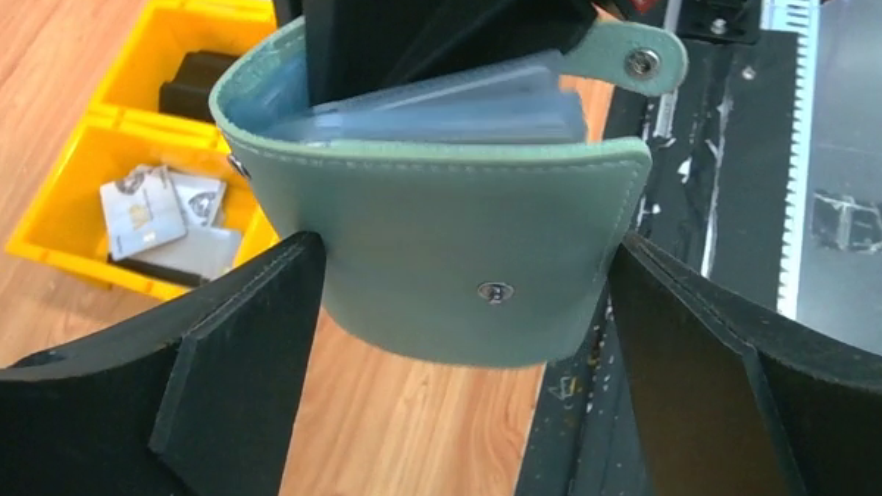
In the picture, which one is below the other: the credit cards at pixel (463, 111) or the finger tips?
the finger tips
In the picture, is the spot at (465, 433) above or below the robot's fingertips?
below
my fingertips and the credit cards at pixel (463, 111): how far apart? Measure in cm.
3.7 cm
